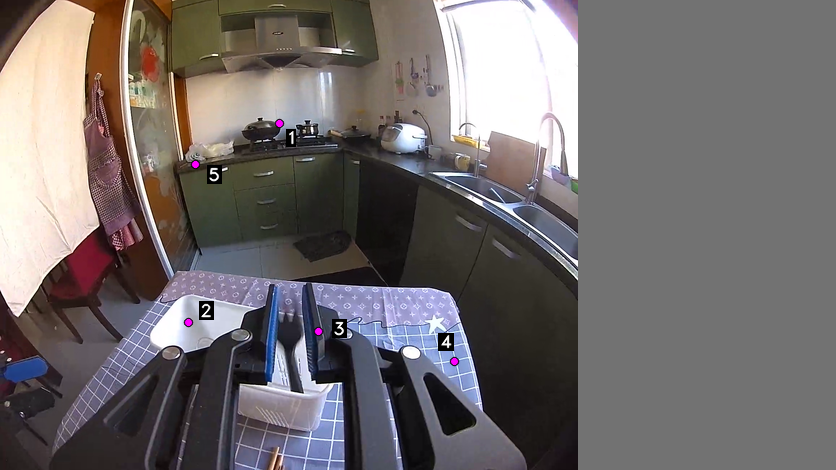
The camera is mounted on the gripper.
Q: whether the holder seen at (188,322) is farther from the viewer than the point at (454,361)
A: no
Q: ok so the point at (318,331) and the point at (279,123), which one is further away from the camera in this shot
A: the point at (279,123)
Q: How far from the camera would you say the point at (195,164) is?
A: 1.516 metres
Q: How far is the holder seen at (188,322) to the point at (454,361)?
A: 0.357 metres
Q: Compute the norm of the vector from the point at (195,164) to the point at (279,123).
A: 0.906 metres
